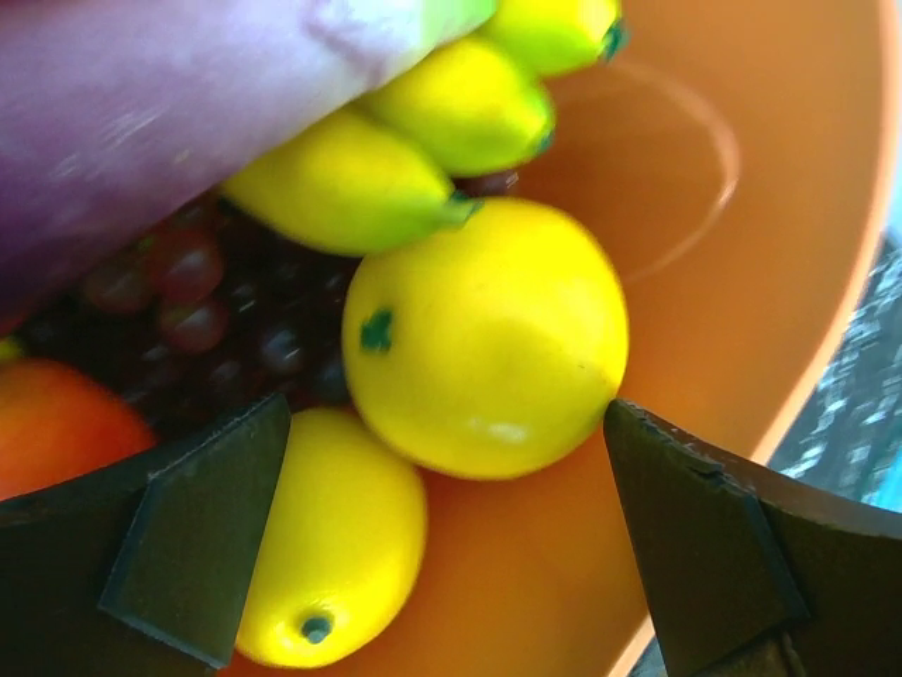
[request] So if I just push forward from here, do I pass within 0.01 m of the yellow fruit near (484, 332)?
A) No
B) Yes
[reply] A
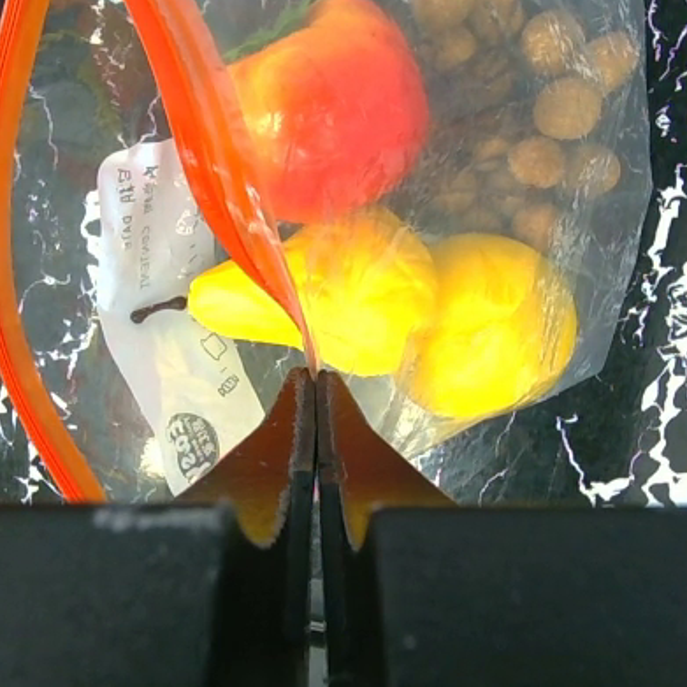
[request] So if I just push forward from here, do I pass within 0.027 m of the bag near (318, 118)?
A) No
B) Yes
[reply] B
